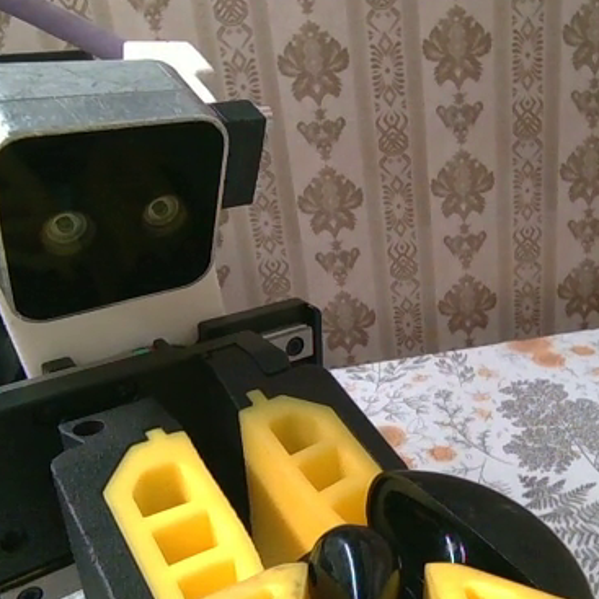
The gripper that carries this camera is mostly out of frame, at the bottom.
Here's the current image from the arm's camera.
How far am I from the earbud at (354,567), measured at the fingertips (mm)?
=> 13
